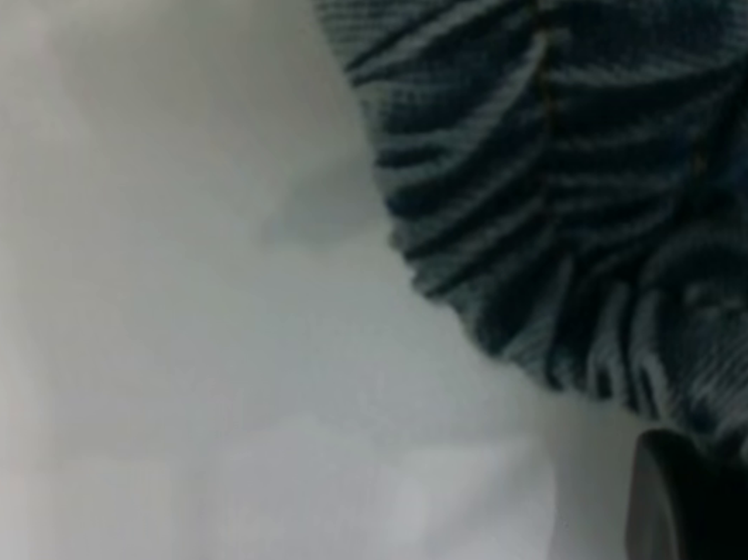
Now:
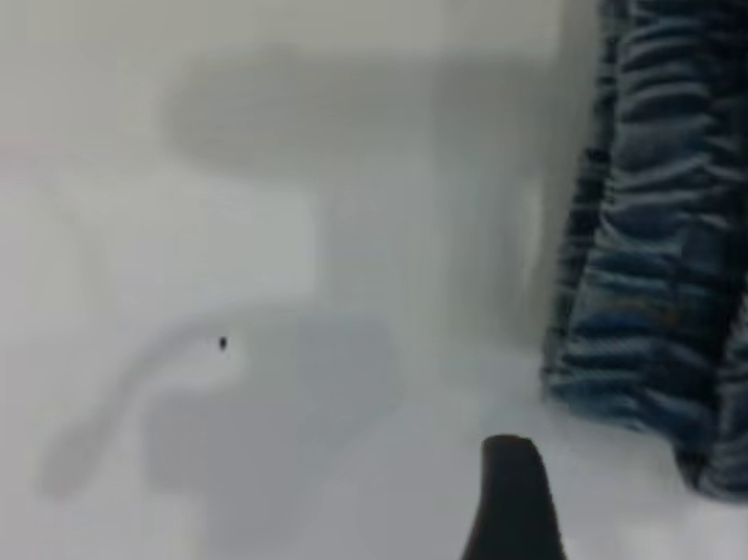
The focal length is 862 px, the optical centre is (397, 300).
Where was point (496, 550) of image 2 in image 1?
on the gripper
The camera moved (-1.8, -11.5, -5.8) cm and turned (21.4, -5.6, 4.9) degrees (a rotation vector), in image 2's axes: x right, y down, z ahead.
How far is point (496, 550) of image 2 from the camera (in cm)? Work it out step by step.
Match in image 1: it moves with the camera, so can't triangulate
Depth by eye: about 9.4 cm
